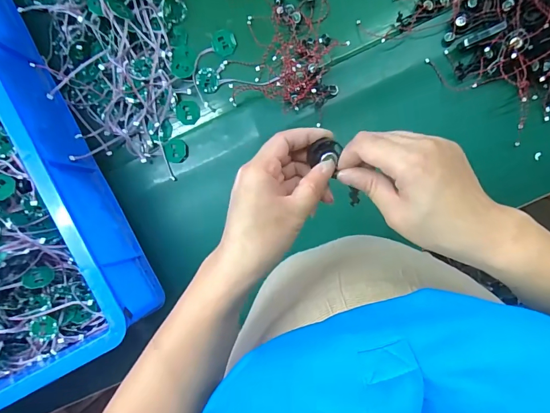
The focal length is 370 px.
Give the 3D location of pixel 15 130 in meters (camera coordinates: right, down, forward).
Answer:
(-0.292, -0.086, 0.421)

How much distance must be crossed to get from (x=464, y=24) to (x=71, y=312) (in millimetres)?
673

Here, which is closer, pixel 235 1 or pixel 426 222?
pixel 426 222

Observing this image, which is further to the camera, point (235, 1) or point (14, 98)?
point (235, 1)

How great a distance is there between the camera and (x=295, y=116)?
539 mm

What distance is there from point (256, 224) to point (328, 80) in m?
0.351

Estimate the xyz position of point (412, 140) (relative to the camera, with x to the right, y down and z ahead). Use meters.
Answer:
(0.095, -0.046, 0.250)

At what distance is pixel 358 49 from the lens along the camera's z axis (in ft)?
1.722

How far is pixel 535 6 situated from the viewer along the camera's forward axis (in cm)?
45.2

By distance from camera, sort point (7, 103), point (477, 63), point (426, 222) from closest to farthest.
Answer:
point (426, 222), point (7, 103), point (477, 63)

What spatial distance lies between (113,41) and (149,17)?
0.066 meters

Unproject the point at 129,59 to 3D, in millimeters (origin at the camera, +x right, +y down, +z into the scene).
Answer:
(-209, -212, 534)

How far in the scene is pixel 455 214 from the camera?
0.231 meters

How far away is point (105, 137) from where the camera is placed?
56.7 cm

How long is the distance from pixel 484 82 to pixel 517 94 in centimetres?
4.5

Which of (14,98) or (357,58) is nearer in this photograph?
(14,98)

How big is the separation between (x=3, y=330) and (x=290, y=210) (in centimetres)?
46.2

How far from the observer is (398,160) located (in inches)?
9.26

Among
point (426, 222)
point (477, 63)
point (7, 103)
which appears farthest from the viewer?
point (477, 63)

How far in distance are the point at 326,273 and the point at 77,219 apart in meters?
0.303

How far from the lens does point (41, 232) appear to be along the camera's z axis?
482mm

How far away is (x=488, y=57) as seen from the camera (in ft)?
1.631

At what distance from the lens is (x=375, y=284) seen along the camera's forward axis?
0.308 metres
